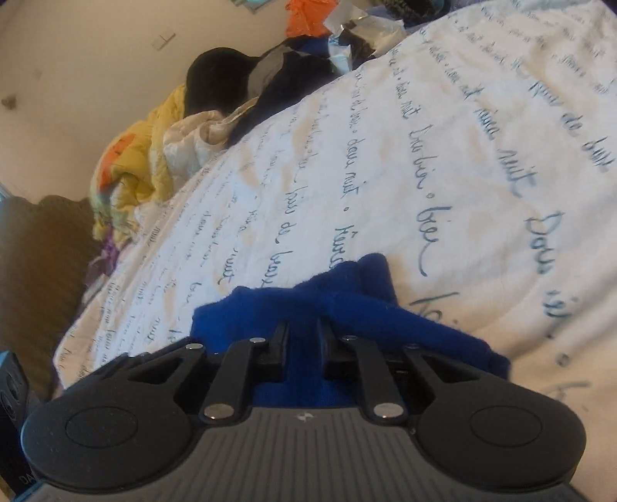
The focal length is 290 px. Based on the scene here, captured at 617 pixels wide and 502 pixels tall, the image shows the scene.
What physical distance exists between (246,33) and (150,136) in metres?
1.372

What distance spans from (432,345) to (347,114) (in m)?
0.322

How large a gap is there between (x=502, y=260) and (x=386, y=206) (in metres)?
0.097

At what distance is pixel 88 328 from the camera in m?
0.523

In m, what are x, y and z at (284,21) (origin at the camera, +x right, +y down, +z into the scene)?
(-0.147, -1.661, 1.505)

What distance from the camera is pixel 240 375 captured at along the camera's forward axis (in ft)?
0.232

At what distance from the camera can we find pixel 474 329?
0.115 meters

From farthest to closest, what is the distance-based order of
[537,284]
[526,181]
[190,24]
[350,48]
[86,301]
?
[190,24], [86,301], [350,48], [526,181], [537,284]

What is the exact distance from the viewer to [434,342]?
0.315 feet

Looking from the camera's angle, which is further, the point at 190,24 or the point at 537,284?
the point at 190,24

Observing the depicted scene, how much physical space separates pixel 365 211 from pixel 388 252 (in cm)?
4.8

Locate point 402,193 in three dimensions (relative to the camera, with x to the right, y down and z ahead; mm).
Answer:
(70, -48, 197)

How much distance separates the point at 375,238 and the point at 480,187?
0.079 meters

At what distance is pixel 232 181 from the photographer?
17.65 inches

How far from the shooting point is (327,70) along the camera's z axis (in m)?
0.533

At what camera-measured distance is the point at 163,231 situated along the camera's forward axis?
20.77 inches

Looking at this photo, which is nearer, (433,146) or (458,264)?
(458,264)

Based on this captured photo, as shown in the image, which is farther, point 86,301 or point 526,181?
point 86,301

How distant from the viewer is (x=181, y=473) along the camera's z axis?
0.121 feet

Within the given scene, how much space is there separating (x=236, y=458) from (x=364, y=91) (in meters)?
0.414

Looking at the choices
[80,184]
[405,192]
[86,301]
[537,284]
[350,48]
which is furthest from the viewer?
[80,184]

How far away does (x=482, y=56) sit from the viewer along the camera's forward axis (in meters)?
0.225

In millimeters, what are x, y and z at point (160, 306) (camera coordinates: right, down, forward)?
(-198, 63, 358)
